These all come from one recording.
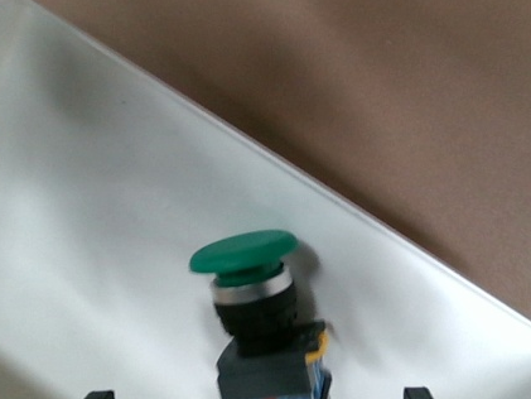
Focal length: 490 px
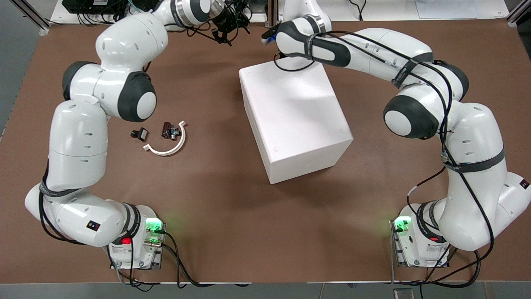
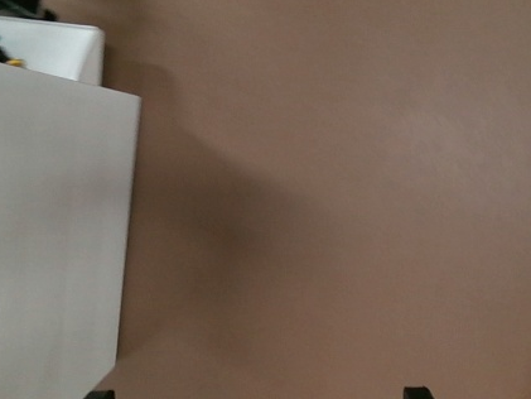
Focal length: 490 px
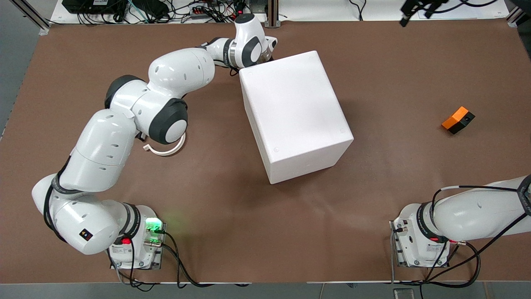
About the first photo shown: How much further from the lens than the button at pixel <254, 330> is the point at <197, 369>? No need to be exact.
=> The extra depth of the point at <197, 369> over the button at pixel <254, 330> is 3 centimetres.
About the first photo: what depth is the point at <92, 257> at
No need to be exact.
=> The point at <92, 257> appears at a camera distance of 22 centimetres.
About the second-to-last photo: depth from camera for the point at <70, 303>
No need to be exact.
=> From the look of it, the point at <70, 303> is 50 centimetres from the camera.
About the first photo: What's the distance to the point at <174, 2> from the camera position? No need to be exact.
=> The point at <174, 2> sits 27 centimetres from the camera.
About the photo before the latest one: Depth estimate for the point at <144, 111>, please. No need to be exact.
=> From the look of it, the point at <144, 111> is 61 centimetres from the camera.
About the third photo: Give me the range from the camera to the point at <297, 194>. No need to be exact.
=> The camera is separated from the point at <297, 194> by 59 centimetres.
